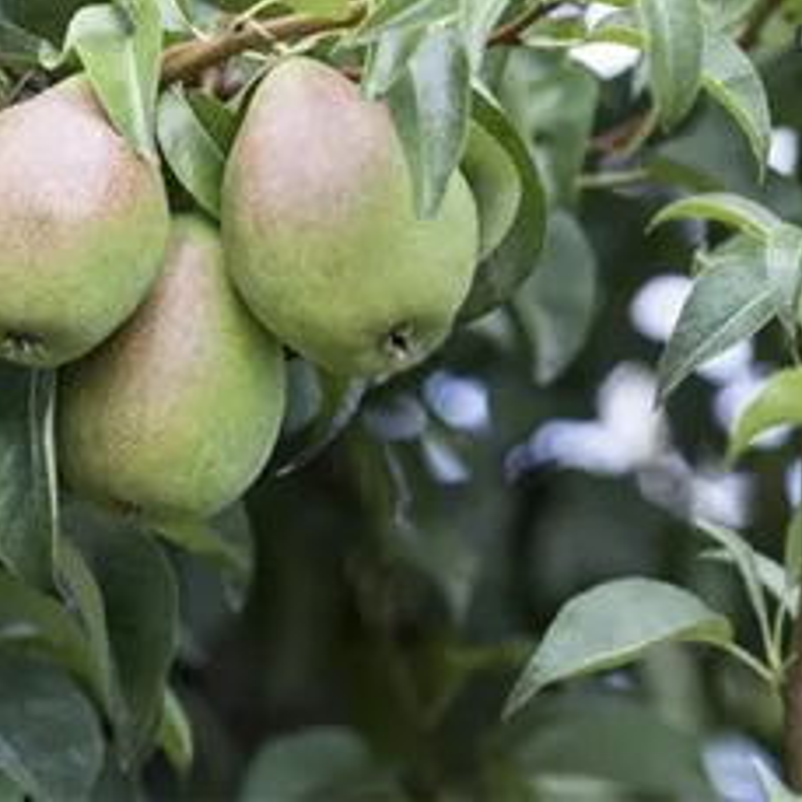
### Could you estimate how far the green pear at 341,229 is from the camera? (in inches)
49.4 inches

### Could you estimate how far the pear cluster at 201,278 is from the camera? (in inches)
50.5 inches

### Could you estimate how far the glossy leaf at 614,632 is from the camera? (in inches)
50.9 inches

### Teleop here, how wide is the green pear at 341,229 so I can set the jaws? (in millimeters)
60 millimeters

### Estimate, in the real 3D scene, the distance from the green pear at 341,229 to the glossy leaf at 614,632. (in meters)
0.129 meters

